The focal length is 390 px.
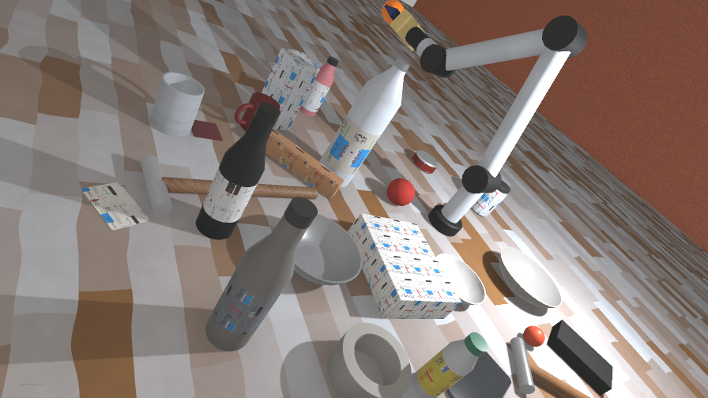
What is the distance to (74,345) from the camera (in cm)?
41.6

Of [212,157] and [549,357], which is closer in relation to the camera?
[212,157]

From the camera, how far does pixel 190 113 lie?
73.8 cm

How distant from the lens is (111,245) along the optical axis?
1.710 ft

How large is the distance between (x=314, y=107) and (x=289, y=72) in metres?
0.241

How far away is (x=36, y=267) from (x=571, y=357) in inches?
38.37

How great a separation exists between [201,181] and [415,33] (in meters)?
0.705

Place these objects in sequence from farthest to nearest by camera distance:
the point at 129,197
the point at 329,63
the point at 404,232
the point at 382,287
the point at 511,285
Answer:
the point at 329,63 → the point at 511,285 → the point at 404,232 → the point at 382,287 → the point at 129,197

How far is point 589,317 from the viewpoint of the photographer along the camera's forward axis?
1104 millimetres

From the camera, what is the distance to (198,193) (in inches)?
26.09

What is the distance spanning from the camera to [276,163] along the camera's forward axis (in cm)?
86.7

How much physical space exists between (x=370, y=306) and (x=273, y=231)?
33.2 cm

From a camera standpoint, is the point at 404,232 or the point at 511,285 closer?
the point at 404,232

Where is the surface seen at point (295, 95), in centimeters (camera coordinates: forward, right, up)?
(93.4, -13.7, 24.4)

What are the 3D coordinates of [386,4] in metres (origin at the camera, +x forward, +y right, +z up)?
(1.127, 0.091, 0.557)

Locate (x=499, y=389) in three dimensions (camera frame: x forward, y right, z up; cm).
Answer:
(68.8, 25.4, -33.3)

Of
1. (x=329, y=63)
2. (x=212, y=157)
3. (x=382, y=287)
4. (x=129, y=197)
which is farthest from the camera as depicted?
(x=329, y=63)

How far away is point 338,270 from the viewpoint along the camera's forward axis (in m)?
0.699

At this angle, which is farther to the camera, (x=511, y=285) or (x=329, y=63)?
(x=329, y=63)

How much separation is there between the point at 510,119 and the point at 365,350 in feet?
1.995

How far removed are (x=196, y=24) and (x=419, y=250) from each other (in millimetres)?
973

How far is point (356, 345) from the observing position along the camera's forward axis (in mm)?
589

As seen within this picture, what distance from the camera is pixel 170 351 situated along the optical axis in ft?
1.513
